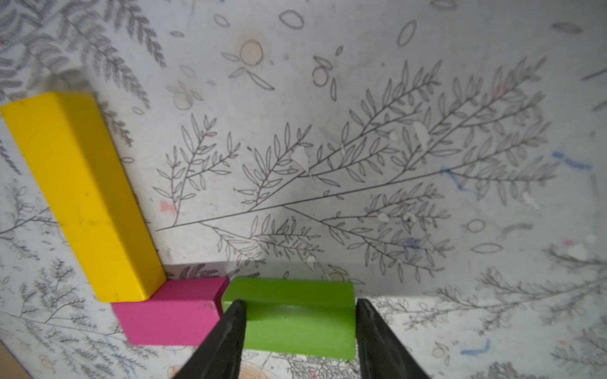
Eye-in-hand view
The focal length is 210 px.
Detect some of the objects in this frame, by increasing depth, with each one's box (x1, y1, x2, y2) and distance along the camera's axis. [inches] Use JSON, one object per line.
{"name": "yellow block", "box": [1, 93, 166, 302], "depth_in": 3.3}
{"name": "magenta block", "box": [112, 278, 229, 346], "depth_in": 4.1}

